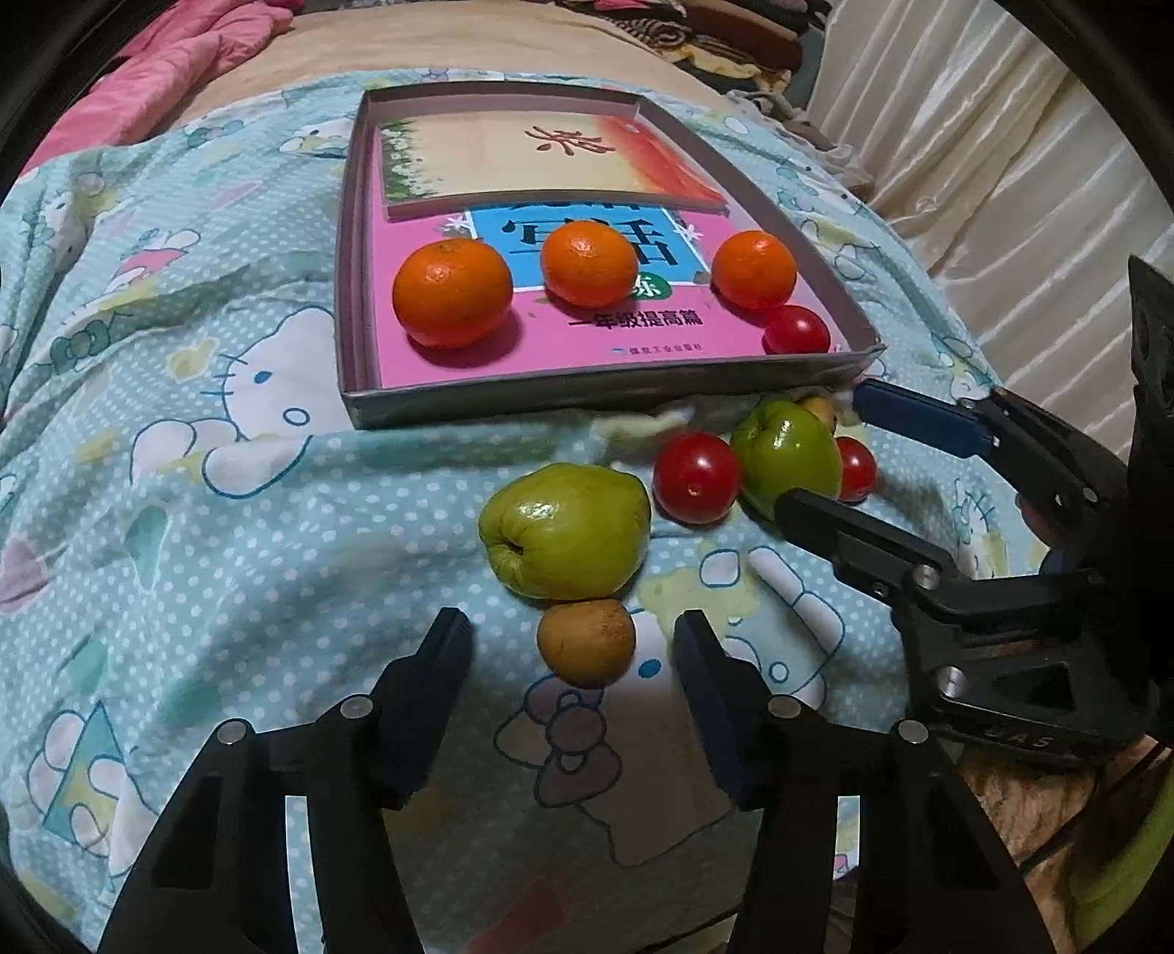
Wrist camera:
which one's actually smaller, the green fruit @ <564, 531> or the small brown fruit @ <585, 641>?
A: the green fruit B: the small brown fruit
B
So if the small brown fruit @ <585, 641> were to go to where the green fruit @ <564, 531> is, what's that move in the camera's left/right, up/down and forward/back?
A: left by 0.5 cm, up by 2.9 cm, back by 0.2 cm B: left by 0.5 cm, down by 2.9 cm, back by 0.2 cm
A
